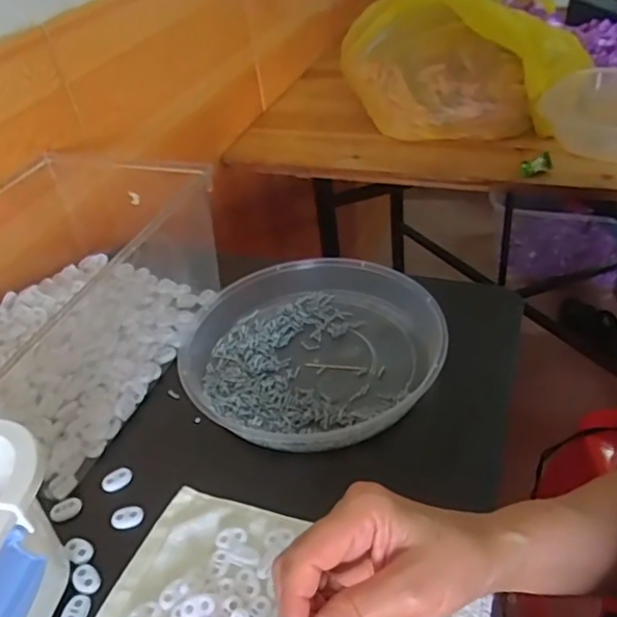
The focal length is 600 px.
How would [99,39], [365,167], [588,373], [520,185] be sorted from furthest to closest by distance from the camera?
[588,373]
[365,167]
[520,185]
[99,39]

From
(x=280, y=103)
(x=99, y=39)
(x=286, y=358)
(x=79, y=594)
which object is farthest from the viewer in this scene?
(x=280, y=103)

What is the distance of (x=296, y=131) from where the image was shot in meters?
1.06

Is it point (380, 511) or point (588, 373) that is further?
point (588, 373)

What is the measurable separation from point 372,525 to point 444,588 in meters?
0.04

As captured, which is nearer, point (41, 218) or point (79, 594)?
point (79, 594)

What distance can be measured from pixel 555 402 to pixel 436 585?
1398 millimetres

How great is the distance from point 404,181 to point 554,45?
310mm

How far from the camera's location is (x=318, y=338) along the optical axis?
58.9 cm

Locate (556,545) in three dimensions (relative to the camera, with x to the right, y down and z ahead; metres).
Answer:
(0.143, 0.137, 0.338)

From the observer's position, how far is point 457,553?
0.30 metres

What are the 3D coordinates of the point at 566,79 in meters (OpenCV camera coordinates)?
(0.394, -0.349, 0.901)

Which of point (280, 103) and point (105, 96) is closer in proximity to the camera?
point (105, 96)

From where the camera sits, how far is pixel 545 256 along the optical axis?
1863 mm

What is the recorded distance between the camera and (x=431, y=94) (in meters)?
0.91

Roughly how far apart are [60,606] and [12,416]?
171mm

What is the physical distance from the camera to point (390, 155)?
0.93 m

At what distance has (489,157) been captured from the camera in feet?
2.87

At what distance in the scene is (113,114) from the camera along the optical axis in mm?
752

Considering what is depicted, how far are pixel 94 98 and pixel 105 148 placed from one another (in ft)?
0.20

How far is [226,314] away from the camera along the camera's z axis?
0.62 meters

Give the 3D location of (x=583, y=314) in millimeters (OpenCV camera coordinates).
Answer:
(738, 15, 1577)

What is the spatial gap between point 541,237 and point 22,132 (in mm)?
1570
